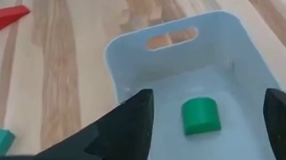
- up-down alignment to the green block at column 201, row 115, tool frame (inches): down: 3.8
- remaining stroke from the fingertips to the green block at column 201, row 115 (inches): 5.5
